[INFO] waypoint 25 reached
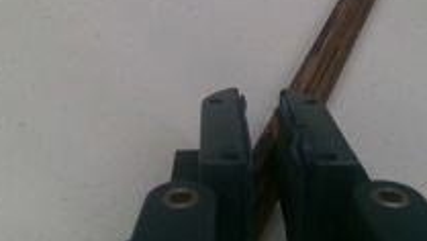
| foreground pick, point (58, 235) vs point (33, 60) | Point (58, 235). |
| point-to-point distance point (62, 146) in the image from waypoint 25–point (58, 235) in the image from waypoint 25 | 2.4 centimeters. |
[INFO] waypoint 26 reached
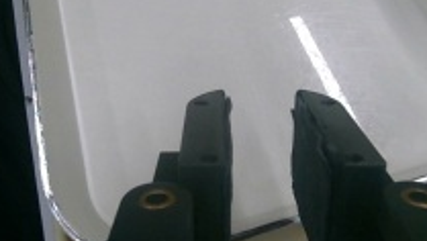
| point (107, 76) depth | 16.0 centimeters. |
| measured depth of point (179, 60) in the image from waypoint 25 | 13.5 centimeters. |
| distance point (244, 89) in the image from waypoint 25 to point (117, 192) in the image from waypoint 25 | 4.6 centimeters. |
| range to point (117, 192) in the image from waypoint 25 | 11.8 centimeters. |
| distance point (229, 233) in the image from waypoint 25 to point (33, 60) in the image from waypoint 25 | 8.9 centimeters. |
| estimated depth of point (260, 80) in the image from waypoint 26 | 15.9 centimeters. |
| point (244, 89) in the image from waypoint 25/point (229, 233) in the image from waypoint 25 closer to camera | Point (229, 233) in the image from waypoint 25. |
